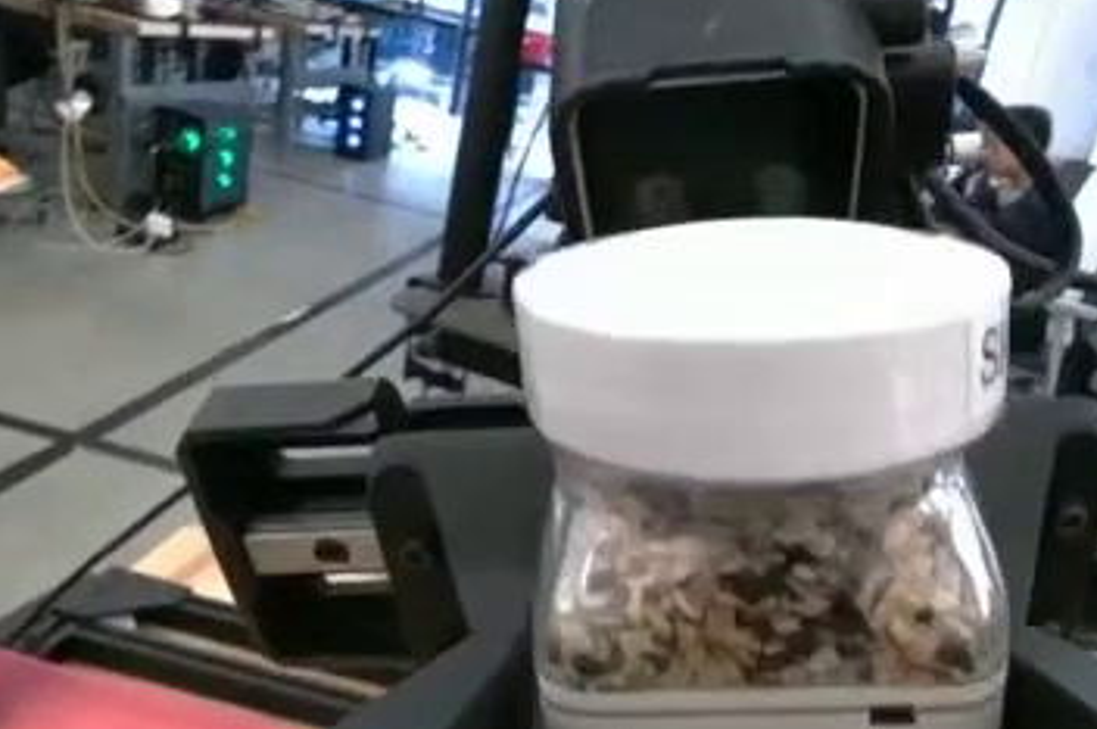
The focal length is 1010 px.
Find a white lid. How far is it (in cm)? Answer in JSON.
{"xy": [755, 350], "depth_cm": 7.3}
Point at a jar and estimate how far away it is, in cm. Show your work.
Pixel: (771, 624)
Edge pixels: (537, 621), (1008, 621)
Span in the image = 1008 - 537 = 471 px
Physical span ~ 4.1 cm
Depth = focal length * physical span / span in the image = 1010 * 4.1 / 471 = 8.8 cm
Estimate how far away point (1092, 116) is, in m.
4.604
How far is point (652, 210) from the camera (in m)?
0.157
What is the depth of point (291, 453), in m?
0.167
